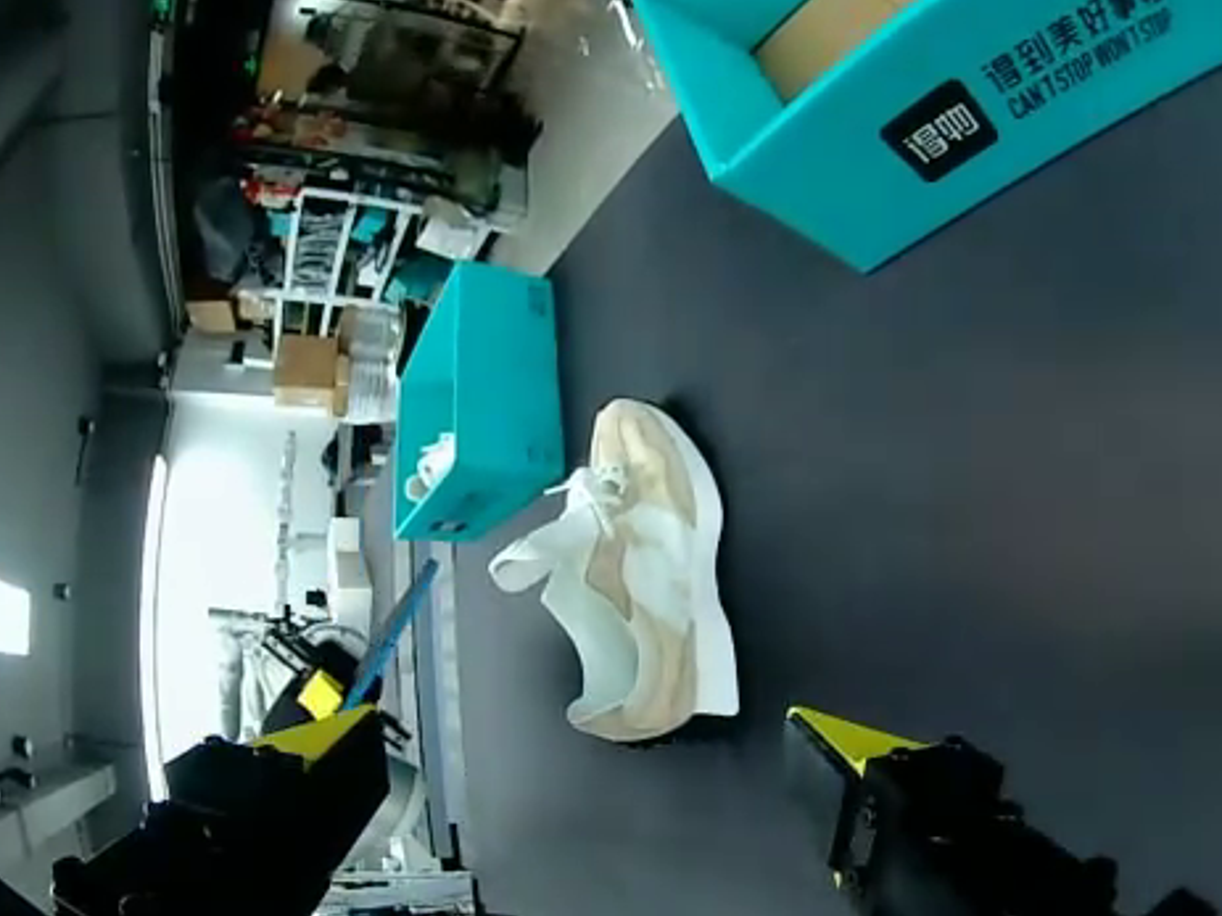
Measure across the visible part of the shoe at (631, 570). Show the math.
Actual span ≈ 16.4 cm
Opposite edges: (498, 582), (713, 564)
Span in pixels = √((713 - 498)² + (582 - 564)²) = 216 px
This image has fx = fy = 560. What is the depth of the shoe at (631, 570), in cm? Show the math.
Depth = focal length × actual span / span in pixels = 560 × 16.4 / 216 = 42.5 cm
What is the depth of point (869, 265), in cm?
29.8
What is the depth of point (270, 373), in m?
4.552
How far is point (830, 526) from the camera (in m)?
0.337
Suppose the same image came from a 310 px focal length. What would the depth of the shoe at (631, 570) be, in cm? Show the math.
Depth = focal length × actual span / span in pixels = 310 × 16.4 / 216 = 23.5 cm
